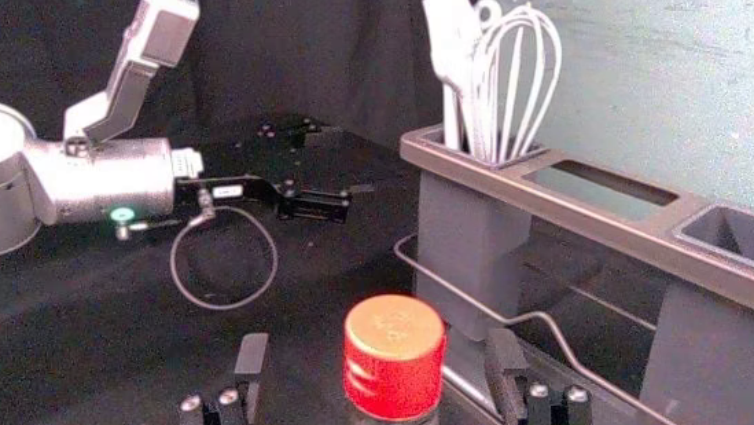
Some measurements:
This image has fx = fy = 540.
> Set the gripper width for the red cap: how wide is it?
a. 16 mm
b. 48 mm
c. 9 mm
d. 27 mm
d. 27 mm
